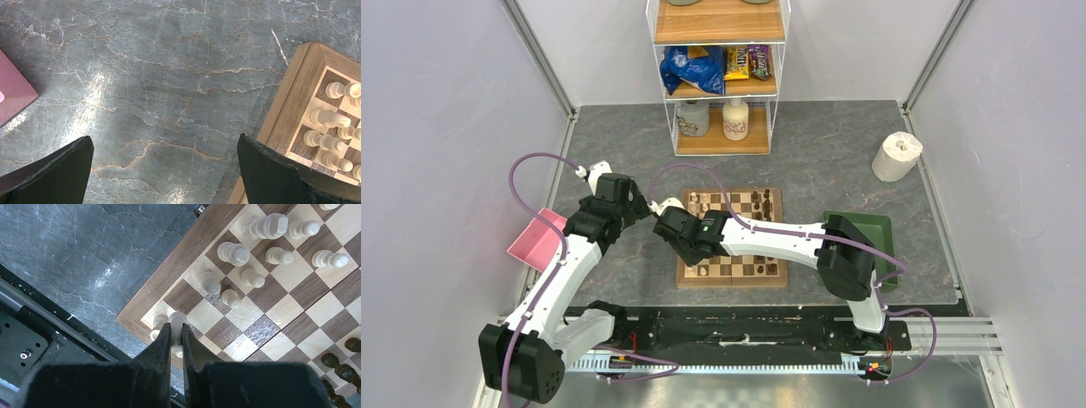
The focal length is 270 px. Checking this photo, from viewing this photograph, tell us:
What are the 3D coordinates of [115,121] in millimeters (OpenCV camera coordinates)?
(-66, 20, 266)

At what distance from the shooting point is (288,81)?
0.283 m

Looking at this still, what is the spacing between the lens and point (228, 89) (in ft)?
0.934

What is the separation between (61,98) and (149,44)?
0.102m

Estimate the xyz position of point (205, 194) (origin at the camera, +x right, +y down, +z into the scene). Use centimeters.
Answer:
(2.7, 10.1, 28.7)

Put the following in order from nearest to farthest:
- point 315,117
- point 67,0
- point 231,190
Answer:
point 67,0
point 315,117
point 231,190

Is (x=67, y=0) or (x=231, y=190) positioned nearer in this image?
(x=67, y=0)

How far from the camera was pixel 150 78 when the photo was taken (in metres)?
0.269

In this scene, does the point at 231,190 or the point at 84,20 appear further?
the point at 231,190

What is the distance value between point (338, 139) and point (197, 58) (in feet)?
0.551

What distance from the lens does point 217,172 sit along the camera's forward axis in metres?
0.288

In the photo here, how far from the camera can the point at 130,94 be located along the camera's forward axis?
0.267 meters

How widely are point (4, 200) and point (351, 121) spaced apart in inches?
12.36

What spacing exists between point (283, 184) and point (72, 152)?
86 mm

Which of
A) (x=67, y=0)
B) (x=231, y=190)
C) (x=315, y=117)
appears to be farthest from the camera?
(x=231, y=190)

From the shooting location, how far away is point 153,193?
277mm

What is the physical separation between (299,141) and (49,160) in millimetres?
247

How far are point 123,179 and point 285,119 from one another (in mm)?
176

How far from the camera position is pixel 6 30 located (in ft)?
0.797

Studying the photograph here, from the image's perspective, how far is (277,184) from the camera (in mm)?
100

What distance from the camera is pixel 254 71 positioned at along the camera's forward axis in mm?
288

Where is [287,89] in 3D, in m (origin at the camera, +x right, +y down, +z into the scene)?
(0.111, -0.013, 0.280)
